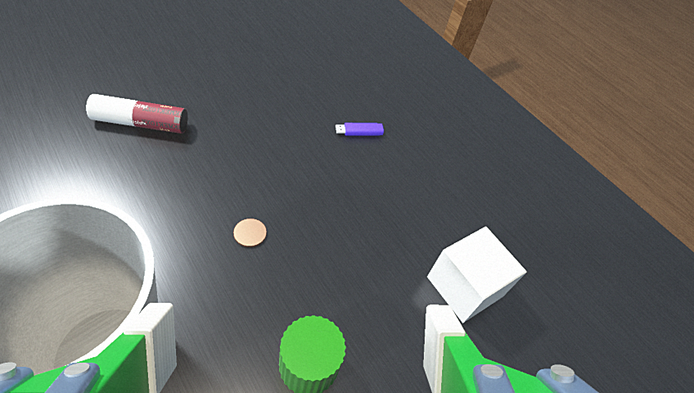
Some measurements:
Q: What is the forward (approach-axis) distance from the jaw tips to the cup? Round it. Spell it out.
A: Four inches.
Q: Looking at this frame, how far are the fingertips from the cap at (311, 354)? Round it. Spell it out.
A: Four inches.
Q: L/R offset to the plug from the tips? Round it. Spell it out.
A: Right one inch.
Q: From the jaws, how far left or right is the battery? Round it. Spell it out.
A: Left five inches.
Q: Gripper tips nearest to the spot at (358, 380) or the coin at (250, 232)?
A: The spot at (358, 380).
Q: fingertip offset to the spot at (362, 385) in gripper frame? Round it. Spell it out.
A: Right one inch / down three inches / forward four inches.
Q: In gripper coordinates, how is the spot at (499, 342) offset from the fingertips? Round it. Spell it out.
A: Right four inches / down three inches / forward five inches.
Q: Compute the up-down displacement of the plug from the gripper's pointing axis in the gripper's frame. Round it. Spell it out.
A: Up two inches.
